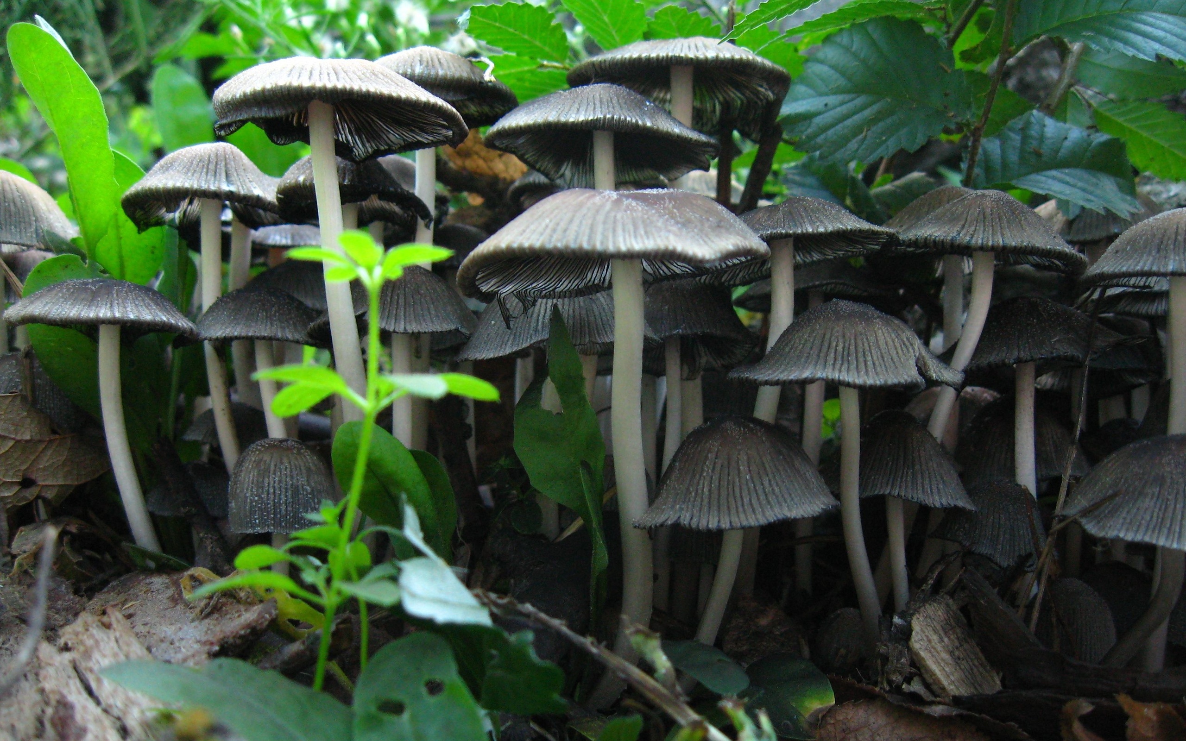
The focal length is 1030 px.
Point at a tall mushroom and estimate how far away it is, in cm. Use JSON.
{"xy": [109, 323], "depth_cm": 20.3}
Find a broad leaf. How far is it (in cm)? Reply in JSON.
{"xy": [874, 94], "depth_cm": 24.6}
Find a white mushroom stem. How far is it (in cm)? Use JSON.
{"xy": [330, 243], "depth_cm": 21.5}
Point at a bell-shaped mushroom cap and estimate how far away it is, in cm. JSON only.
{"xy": [606, 236], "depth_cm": 16.3}
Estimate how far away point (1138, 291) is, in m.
0.23
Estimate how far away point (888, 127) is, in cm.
24.7
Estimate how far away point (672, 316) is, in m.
0.23
